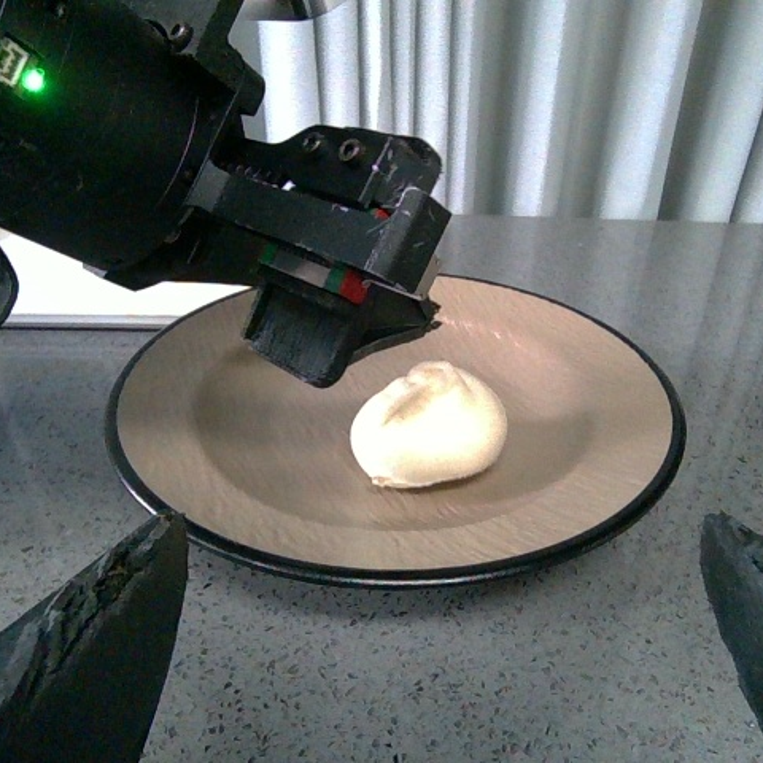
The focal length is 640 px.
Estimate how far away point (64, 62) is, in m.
0.128
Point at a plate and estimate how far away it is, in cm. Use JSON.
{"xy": [224, 441], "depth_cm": 26.0}
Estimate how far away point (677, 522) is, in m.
0.256
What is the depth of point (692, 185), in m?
0.640
